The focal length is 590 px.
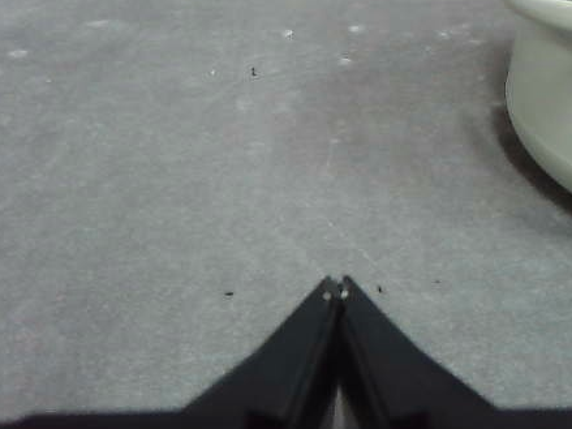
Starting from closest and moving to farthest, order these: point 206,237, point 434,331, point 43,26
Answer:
1. point 434,331
2. point 206,237
3. point 43,26

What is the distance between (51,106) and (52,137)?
0.050 meters

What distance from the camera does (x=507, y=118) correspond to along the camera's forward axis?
394 millimetres

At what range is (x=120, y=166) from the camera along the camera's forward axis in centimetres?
38.2

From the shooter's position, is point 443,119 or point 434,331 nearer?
point 434,331

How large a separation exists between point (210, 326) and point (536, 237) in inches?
6.65

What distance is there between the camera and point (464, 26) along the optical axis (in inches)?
20.67

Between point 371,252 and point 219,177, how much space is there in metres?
0.113

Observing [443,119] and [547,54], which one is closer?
[547,54]

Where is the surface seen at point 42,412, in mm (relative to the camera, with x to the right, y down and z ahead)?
(-95, 77, 247)

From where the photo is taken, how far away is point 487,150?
0.365 meters

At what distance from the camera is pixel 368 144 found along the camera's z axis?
38.2cm

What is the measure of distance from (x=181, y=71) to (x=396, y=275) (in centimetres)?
28.5

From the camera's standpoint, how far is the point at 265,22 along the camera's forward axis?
0.563 metres

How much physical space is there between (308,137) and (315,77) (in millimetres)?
91

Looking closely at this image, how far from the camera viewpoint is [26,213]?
0.350 metres

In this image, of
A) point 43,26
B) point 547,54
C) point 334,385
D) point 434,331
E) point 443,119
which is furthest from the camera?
point 43,26

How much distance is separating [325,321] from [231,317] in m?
0.173

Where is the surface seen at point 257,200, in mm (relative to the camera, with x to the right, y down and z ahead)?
(-16, -8, 343)

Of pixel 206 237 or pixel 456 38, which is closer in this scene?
pixel 206 237

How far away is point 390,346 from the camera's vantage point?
0.097 meters

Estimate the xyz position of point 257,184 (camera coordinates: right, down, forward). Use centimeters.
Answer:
(-1.7, -1.8, 35.6)

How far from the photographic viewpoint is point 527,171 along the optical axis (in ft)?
1.129
